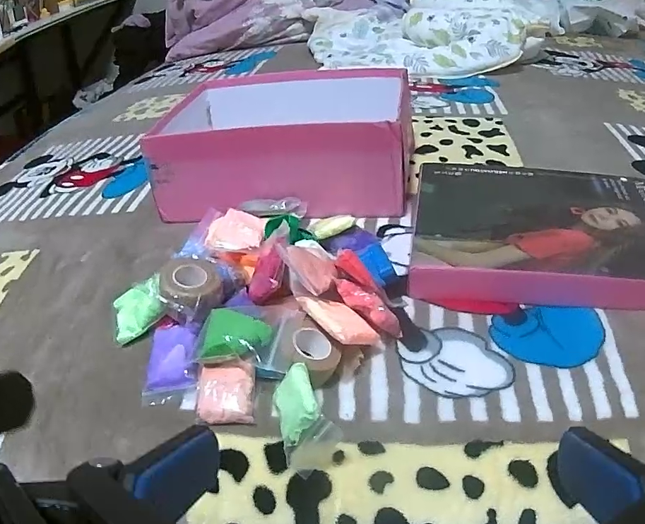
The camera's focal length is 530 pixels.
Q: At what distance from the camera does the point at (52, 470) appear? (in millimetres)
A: The point at (52, 470) sits about 342 millimetres away.
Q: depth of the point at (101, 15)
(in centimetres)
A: 195.4 centimetres or so.
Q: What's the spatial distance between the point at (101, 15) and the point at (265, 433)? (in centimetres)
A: About 219.9 centimetres.
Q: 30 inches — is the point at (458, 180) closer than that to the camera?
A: Yes
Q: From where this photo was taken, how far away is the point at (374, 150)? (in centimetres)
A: It's about 51.7 centimetres away.
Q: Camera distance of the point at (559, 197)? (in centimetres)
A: The camera is 51.3 centimetres from the point at (559, 197).
